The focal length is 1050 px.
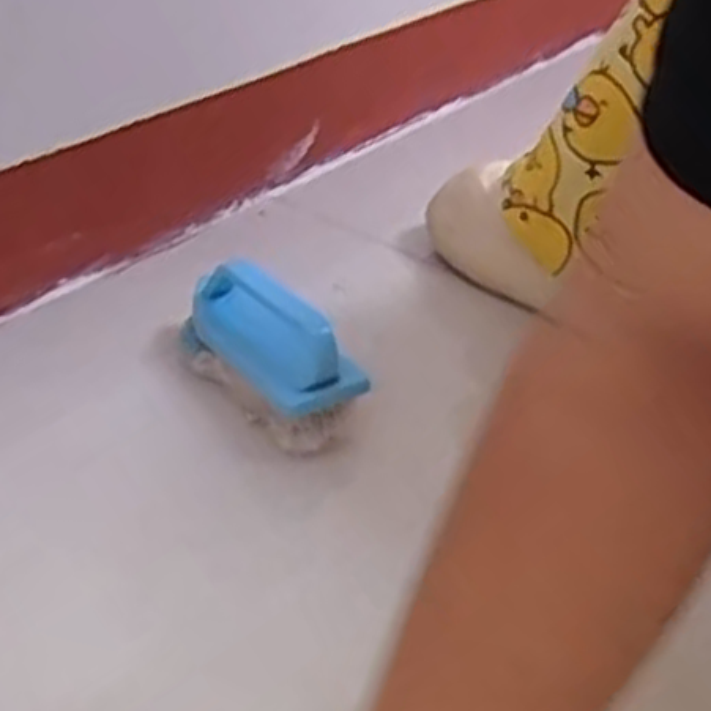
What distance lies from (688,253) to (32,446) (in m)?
0.399

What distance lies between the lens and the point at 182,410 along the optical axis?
2.000ft

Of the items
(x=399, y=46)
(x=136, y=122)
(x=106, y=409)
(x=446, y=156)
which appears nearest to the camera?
(x=106, y=409)

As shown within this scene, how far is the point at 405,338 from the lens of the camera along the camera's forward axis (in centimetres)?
74.5

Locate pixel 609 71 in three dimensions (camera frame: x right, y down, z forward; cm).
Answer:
(14.3, -15.9, 62.1)

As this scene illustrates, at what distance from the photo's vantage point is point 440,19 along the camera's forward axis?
38.42 inches

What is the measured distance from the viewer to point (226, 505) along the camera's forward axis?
0.552 meters

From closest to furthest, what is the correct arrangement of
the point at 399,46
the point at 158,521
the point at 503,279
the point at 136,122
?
the point at 158,521 → the point at 136,122 → the point at 503,279 → the point at 399,46

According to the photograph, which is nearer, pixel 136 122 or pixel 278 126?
pixel 136 122

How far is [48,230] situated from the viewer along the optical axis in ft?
2.193

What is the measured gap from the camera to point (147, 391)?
62.9cm

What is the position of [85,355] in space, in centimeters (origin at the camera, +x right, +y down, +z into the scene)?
(-16.9, 0.0, 65.5)

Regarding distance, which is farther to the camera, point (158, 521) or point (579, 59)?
point (579, 59)

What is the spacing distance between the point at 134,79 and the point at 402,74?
1.107 feet

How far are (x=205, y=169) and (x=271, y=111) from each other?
7.5 cm

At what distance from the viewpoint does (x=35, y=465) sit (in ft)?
1.856

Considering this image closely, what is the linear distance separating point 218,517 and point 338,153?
1.526 feet

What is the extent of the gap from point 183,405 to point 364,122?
1.357ft

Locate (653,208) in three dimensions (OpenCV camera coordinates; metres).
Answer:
(0.081, -0.040, 0.298)

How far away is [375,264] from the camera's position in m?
0.777

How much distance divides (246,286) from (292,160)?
0.267 m

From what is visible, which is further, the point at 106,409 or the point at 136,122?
the point at 136,122

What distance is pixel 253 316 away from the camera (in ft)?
2.037
